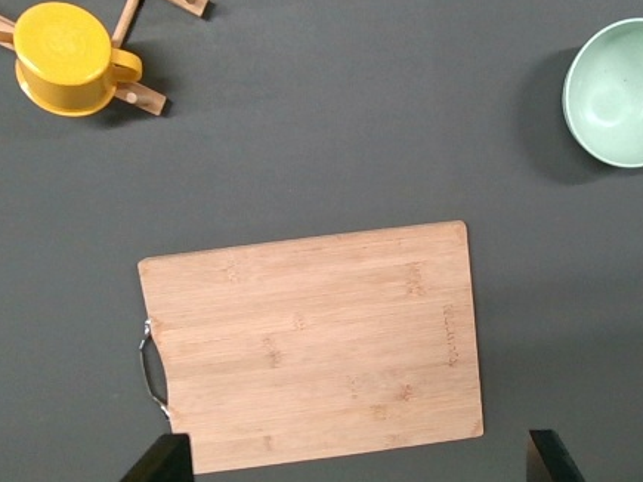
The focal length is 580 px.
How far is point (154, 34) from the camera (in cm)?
54.0
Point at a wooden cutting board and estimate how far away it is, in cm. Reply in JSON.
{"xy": [309, 348], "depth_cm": 59.7}
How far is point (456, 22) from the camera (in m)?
0.555
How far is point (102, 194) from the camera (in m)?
0.564
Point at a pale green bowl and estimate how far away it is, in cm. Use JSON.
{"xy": [634, 86], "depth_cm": 56.7}
